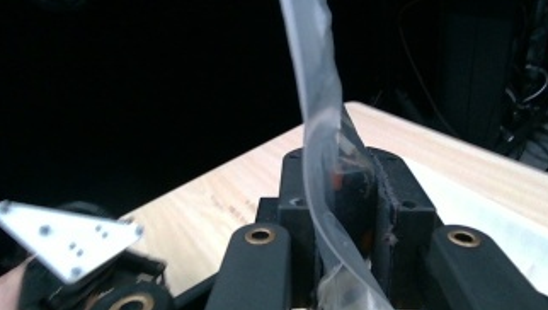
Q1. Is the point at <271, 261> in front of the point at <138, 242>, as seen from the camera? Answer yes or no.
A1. yes

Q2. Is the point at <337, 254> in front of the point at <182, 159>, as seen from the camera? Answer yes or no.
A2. yes

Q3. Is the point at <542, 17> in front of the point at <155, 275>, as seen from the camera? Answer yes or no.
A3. no

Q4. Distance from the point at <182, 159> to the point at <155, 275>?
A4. 33.5 inches

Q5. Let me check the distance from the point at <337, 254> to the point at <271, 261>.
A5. 0.7 inches

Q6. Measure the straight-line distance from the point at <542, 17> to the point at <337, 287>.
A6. 68.9 inches

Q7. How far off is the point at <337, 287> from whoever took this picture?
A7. 3.1 inches

